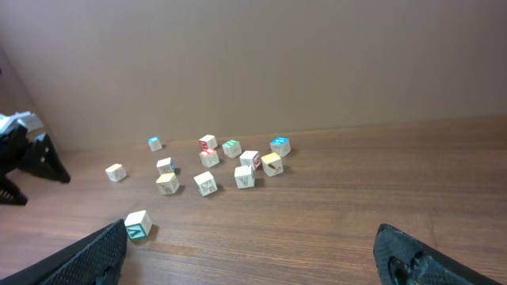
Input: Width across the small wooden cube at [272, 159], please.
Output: Approximately 3.6 cm
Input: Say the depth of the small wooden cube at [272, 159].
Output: Approximately 47.1 cm
